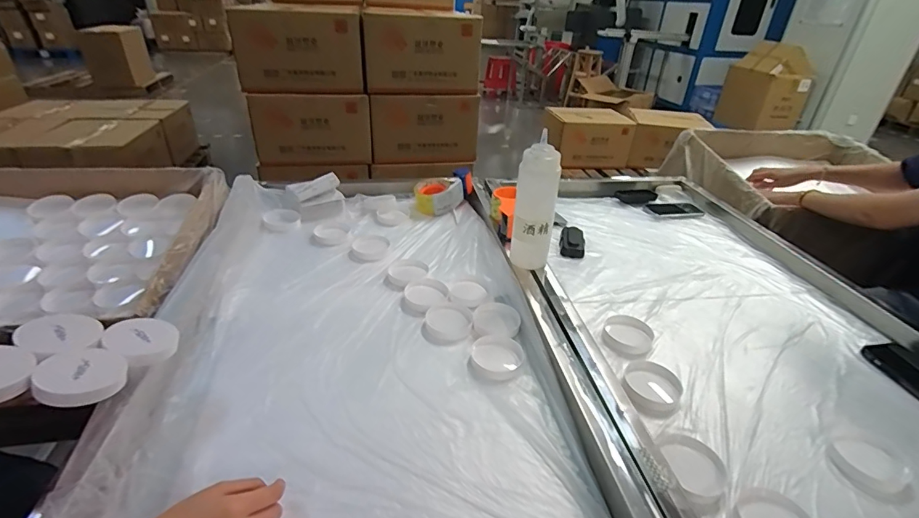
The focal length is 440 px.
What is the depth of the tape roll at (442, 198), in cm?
110.5
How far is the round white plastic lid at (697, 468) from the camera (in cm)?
51.8
